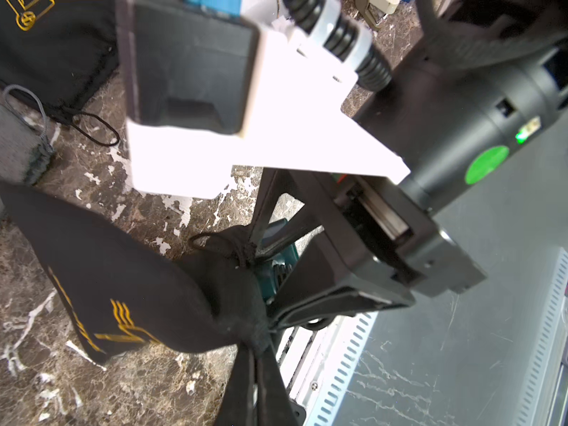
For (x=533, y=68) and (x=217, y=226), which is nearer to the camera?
(x=533, y=68)

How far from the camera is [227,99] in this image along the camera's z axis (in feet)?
0.192

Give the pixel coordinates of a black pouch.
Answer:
[114, 277]

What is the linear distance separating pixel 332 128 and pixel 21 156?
1.136ft

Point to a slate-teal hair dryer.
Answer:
(276,265)

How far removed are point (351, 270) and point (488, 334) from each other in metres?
0.561

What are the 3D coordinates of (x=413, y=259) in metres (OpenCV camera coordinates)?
(0.038, 0.013, 0.077)

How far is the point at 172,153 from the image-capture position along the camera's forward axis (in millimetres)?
62

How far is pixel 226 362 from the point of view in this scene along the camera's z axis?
0.315 meters

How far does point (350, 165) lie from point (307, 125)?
0.063 feet

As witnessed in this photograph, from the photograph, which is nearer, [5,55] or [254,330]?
[254,330]

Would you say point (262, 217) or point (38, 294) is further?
point (38, 294)

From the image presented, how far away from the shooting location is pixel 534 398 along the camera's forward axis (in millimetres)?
510

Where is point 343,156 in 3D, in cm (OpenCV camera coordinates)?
(1.8, -1.7, 7.9)

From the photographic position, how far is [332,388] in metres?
0.366

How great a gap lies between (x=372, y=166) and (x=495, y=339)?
0.586 metres

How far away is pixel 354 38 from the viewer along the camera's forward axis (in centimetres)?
7.6

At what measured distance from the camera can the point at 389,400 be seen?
0.398 meters

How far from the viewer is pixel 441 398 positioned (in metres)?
0.434
